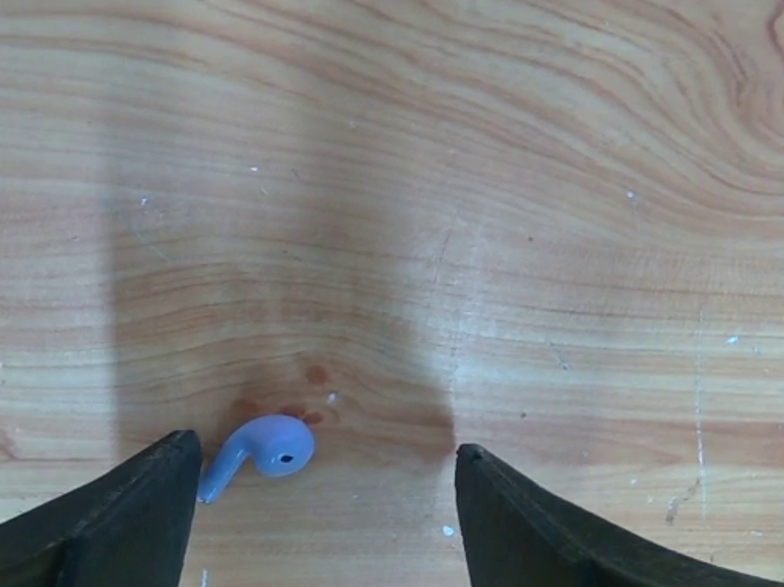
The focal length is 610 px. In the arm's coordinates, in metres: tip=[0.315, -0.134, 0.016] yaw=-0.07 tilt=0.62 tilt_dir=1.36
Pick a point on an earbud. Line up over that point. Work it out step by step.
Earbud: pixel (278, 443)
Going straight down, the gripper lands at: (319, 442)
Gap right in the picture ≈ -0.010 m
Gap up in the picture ≈ 0.003 m
Picture right, in the arm's axes = (cos(yaw), sin(yaw)) = (cos(-0.07), sin(-0.07)) = (0.998, -0.070)
Picture up, in the arm's axes = (-sin(yaw), cos(yaw)) = (0.070, 0.998)
Move = gap right * picture right + gap up * picture up = -0.010 * (0.998, -0.070) + 0.003 * (0.070, 0.998) = (-0.010, 0.004) m
New position = tip + move = (0.315, -0.134) + (-0.010, 0.004) = (0.305, -0.130) m
Distance to move = sqrt((-0.010)^2 + 0.004^2) = 0.011 m
Lined up already (within 0.02 m)? 0.011 < 0.02, so yes
